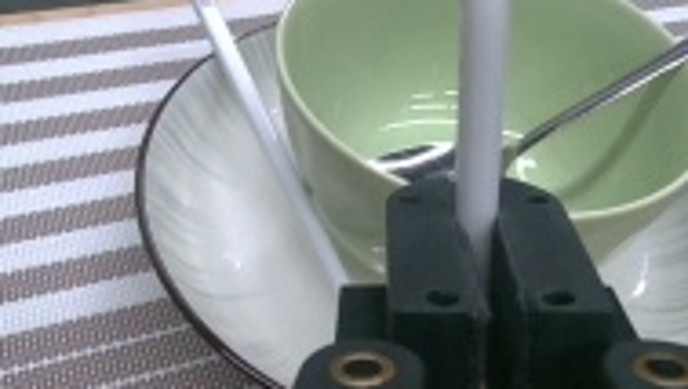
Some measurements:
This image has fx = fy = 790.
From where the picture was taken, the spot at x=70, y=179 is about 26.7 cm away.
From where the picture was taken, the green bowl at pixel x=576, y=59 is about 25.5 cm away.
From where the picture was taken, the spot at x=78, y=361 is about 22.1 cm away.
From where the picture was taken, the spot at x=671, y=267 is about 24.3 cm away.
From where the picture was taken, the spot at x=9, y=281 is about 23.7 cm away.
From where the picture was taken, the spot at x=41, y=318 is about 23.0 cm away.
